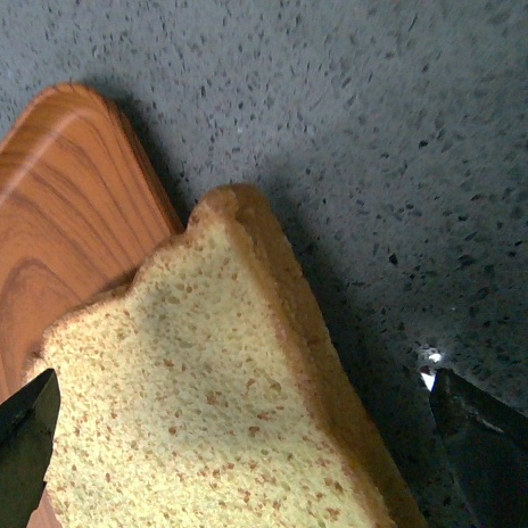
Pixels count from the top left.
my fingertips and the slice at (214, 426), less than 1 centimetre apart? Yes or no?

No.

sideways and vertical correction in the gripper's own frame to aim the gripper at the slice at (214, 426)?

4 mm left / 21 mm down.

